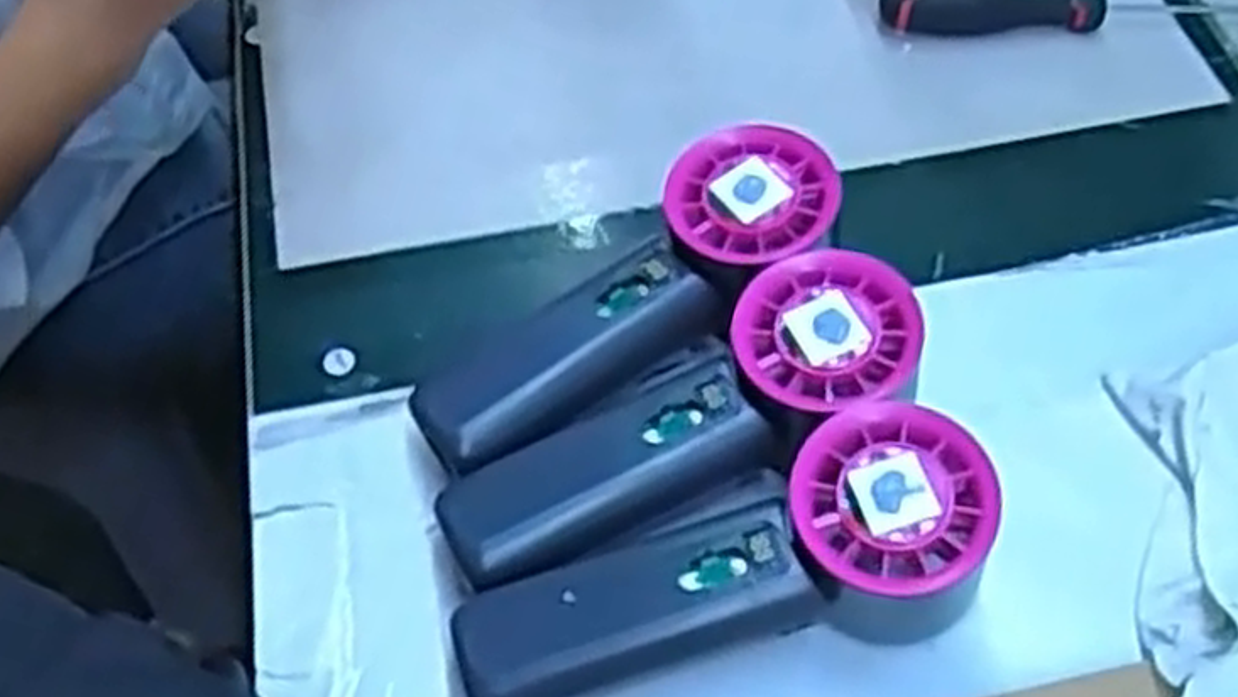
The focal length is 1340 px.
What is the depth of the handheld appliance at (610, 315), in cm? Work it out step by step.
Edge pixels: (435, 454), (819, 143)
True size ≈ 16.2 cm
Apparent size = √((819 - 435)² + (454 - 143)²) = 494 px
Distance = focal length × true size / apparent size = 1340 × 16.2 / 494 = 43.9 cm
